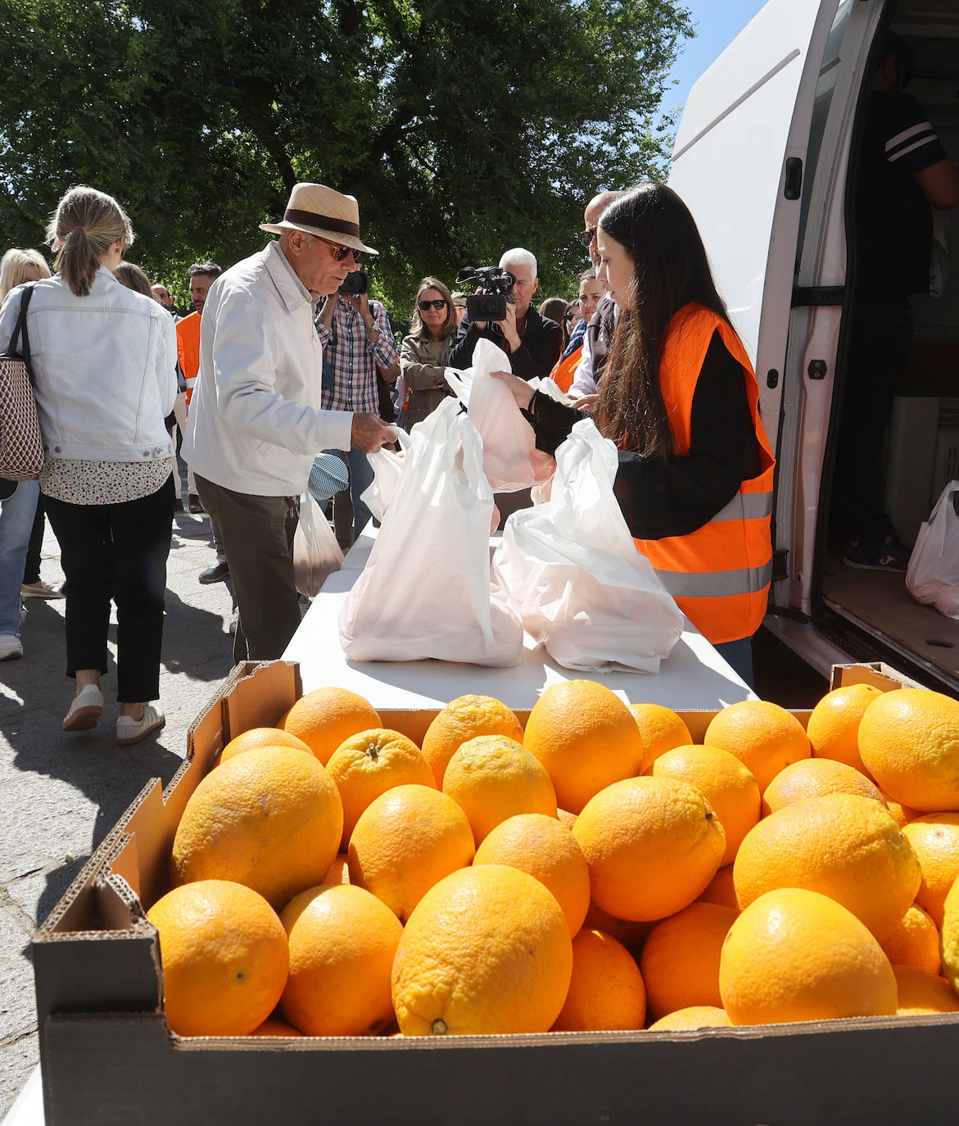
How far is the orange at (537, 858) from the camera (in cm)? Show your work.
Endpoints: (489, 833), (589, 907)
Actual size ≈ 12.9 cm
Apparent size = √((589 − 489)² + (907 − 833)²) = 124 px
Focal length ≈ 870 px
Depth = focal length × actual size / apparent size = 870 × 12.9 / 124 = 90.5 cm
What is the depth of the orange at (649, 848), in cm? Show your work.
Endpoints: (574, 835), (725, 836)
Actual size ≈ 16.2 cm
Apparent size = √((725 − 574)² + (836 − 835)²) = 151 px
Depth = focal length × actual size / apparent size = 870 × 16.2 / 151 = 93.3 cm
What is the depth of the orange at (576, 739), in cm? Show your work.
Endpoints: (552, 685), (610, 785)
Actual size ≈ 15.3 cm
Apparent size = √((610 − 552)² + (785 − 685)²) = 116 px
Depth = focal length × actual size / apparent size = 870 × 15.3 / 116 = 114.8 cm
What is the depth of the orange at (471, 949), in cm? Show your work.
Endpoints: (395, 955), (573, 954)
Actual size ≈ 15.2 cm
Apparent size = √((573 − 395)² + (955 − 954)²) = 178 px
Depth = focal length × actual size / apparent size = 870 × 15.2 / 178 = 74.3 cm
